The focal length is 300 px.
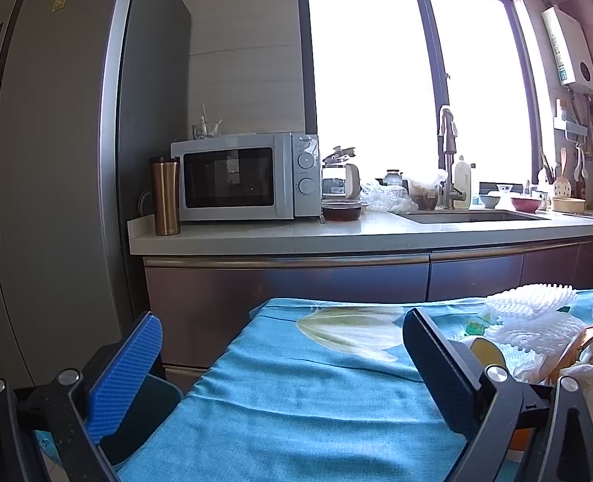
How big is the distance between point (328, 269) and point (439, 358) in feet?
2.00

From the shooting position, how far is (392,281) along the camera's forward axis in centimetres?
69.9

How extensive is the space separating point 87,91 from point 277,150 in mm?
525

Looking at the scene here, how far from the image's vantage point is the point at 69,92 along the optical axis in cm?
50.5

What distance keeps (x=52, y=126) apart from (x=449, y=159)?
1.41m

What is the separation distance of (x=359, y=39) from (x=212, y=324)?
1.38 metres

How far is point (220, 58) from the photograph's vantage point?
1096mm

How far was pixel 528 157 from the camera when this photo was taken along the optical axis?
4.382 feet

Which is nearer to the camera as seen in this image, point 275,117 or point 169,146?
point 169,146

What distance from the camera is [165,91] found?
870mm

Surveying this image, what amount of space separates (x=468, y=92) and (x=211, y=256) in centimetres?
150.0

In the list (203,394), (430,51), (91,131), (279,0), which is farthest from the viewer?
(430,51)

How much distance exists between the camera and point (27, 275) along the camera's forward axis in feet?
1.94

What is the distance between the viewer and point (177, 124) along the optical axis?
102.3cm

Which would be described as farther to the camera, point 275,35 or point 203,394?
point 275,35

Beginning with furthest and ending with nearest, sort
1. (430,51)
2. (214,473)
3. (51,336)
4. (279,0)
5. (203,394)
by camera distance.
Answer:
(430,51)
(279,0)
(51,336)
(203,394)
(214,473)

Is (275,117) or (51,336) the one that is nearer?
(51,336)

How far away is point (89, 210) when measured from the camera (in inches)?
22.19

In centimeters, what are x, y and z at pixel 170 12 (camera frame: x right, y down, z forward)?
(-46.0, -84.5, 80.4)

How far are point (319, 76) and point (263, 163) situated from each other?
71.4 centimetres

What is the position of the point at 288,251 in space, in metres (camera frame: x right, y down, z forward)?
(-0.017, 0.025, 0.683)

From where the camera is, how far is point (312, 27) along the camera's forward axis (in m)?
1.18

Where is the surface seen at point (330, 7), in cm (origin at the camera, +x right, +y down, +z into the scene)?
(18.9, -115.7, 115.7)
